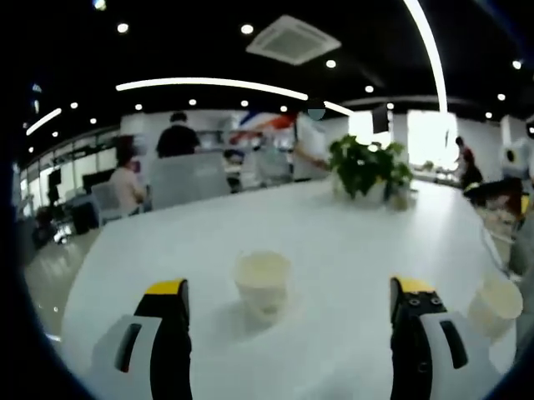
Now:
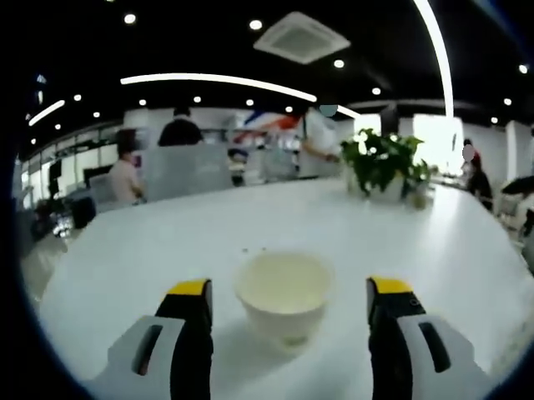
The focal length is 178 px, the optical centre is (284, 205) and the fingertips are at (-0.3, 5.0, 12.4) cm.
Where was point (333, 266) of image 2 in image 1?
[317, 266]
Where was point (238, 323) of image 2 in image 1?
[235, 305]
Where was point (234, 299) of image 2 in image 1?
[231, 289]
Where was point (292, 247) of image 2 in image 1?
[279, 248]
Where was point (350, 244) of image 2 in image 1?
[329, 245]
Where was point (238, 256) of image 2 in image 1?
[232, 258]
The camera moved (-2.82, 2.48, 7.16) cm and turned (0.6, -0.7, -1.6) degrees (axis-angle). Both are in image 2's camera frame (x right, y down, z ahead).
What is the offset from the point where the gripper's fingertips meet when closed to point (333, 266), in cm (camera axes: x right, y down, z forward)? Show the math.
Match in image 1: (317, 266)
Lens distortion: too large to triangulate
Estimated depth ≈ 25.8 cm
Right of the camera ≈ 7.6 cm
Down from the camera ≈ 9.5 cm
Offset = (right, down, depth) − fingertips = (7.6, 9.5, 25.8) − (-0.3, 5.0, 12.4) = (7.9, 4.5, 13.4) cm
Between the fingers? no
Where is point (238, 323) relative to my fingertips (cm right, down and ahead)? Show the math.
Match in image 1: (235, 305)
Lens distortion: too large to triangulate
Estimated depth ≈ 15.3 cm
Right of the camera ≈ -4.9 cm
Down from the camera ≈ 12.6 cm
Offset = (right, down, depth) − fingertips = (-4.9, 12.6, 15.3) − (-0.3, 5.0, 12.4) = (-4.6, 7.6, 2.9) cm
Between the fingers? no
